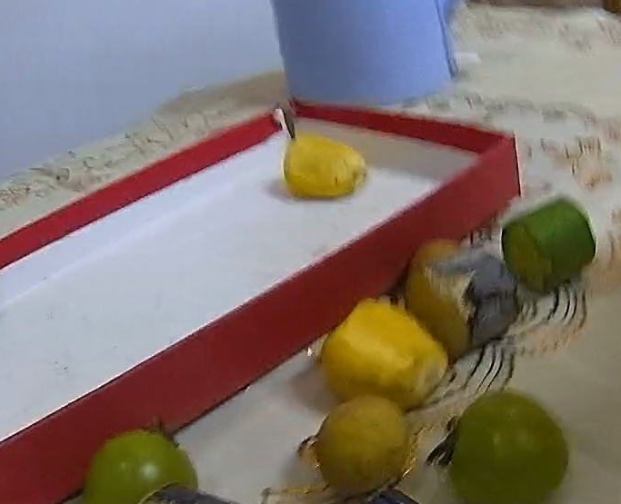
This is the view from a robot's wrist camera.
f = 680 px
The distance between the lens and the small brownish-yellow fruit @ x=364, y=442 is 18.9 cm.
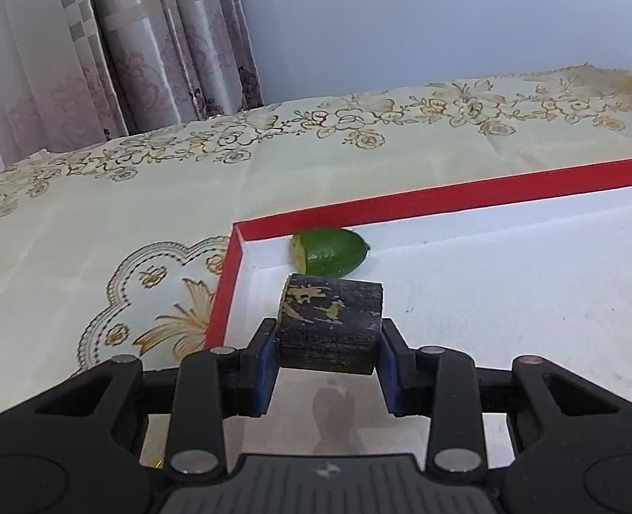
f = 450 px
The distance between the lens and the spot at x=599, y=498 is 4.8 cm.
